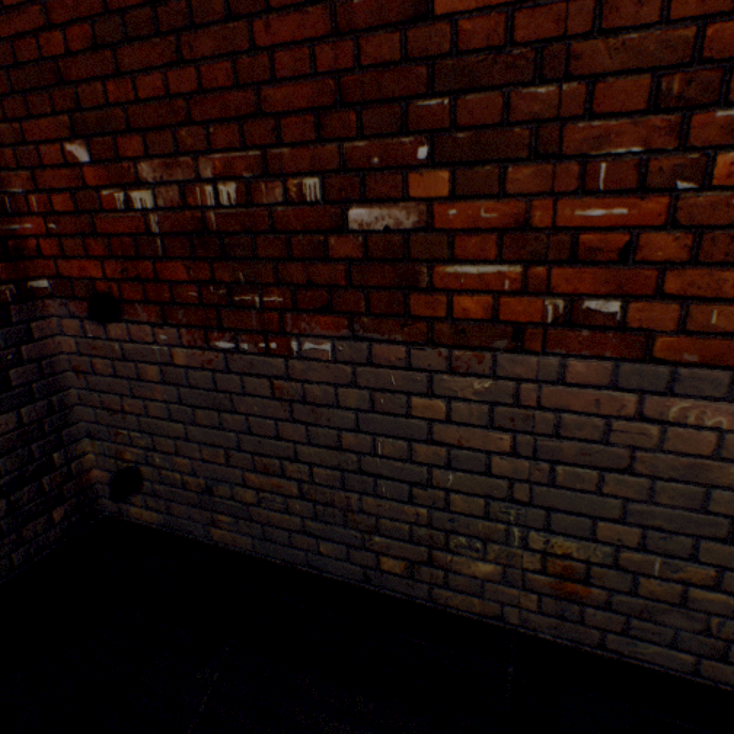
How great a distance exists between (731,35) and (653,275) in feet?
1.94

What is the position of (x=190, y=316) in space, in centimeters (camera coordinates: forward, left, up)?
(209, 78, 22)

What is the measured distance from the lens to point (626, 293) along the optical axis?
1.37 metres

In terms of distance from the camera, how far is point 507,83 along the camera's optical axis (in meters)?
1.33

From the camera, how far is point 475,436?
1720 mm

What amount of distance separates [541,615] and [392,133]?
1.89 metres

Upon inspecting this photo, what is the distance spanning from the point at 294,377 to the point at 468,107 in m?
1.18

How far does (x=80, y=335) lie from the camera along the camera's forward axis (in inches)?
95.4

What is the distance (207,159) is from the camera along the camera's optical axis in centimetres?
181

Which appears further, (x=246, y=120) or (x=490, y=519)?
(x=490, y=519)

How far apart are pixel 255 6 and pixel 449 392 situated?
1453 millimetres

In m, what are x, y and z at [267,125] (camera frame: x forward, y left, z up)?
(1.67, 0.35, 0.85)

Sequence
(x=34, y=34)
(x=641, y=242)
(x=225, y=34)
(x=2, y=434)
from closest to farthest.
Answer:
1. (x=641, y=242)
2. (x=225, y=34)
3. (x=34, y=34)
4. (x=2, y=434)

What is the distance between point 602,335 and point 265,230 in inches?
49.4

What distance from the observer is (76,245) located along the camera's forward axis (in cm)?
223

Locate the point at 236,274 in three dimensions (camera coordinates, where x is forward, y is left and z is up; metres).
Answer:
(1.92, 0.53, 0.38)

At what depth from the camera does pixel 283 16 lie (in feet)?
5.01

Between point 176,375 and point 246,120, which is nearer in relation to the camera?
point 246,120

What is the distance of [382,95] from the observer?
4.85 feet

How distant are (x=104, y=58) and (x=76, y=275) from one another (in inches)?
37.7

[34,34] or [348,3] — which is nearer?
[348,3]

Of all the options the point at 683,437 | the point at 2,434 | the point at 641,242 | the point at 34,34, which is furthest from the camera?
the point at 2,434

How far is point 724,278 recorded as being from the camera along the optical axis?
4.15 ft
